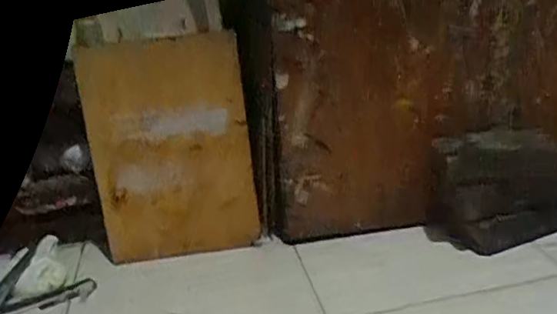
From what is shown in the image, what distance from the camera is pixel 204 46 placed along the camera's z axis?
39.87 inches

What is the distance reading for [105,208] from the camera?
1.07 meters

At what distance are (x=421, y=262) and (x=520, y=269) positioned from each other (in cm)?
15.7

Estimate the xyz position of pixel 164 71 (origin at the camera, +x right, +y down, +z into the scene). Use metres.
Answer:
(-0.201, -0.151, 1.027)

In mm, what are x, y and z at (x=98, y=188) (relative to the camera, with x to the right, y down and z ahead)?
(-326, 56, 1061)

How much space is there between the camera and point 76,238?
1126mm

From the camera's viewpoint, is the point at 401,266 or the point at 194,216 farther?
the point at 194,216

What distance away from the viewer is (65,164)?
3.614ft

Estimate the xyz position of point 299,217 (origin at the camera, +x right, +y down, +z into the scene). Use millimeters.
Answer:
(39, 113, 1092)

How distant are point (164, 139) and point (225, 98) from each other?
13.5 cm

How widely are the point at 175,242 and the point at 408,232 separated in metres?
0.43

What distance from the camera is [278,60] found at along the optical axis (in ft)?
3.12

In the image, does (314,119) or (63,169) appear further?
(63,169)

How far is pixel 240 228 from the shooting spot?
1.09 meters

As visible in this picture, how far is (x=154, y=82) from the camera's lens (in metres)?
1.03

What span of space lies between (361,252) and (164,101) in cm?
43.9

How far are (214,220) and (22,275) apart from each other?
0.35 m

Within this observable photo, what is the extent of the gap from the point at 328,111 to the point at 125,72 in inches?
14.42

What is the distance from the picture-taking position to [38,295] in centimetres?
98.4

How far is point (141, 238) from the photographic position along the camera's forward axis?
107.5 cm
